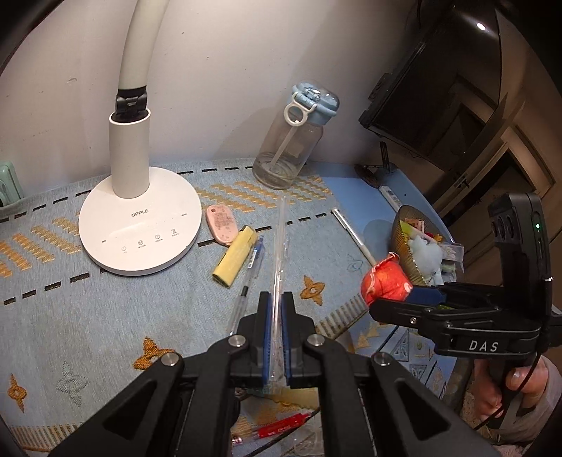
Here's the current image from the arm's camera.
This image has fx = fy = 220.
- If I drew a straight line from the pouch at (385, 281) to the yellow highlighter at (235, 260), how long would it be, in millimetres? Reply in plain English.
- Between the pouch at (385, 281) and the yellow highlighter at (235, 260), the distance is 153 millimetres.
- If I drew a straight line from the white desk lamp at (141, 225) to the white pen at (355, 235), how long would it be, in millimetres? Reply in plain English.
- Between the white desk lamp at (141, 225) and the white pen at (355, 235), the distance is 324 millimetres.
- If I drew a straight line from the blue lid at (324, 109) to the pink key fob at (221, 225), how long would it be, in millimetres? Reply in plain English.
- Between the blue lid at (324, 109) and the pink key fob at (221, 225), the distance is 197 millimetres.
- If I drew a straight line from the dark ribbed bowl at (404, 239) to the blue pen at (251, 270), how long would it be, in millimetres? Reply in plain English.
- Between the dark ribbed bowl at (404, 239) and the blue pen at (251, 270), the distance is 245 millimetres.
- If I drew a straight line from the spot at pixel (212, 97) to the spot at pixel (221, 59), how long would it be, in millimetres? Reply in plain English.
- Between the spot at pixel (212, 97) and the spot at pixel (221, 59), the distance is 58 millimetres.
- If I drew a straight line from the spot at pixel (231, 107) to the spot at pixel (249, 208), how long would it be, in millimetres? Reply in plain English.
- Between the spot at pixel (231, 107) and the spot at pixel (249, 208), the distance is 154 millimetres.
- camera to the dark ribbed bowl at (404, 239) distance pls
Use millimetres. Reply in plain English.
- The estimated depth of the dark ribbed bowl at (404, 239) from the camera is 307 millimetres.
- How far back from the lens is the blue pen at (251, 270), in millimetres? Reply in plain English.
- The estimated depth of the blue pen at (251, 270) from the camera is 247 millimetres.
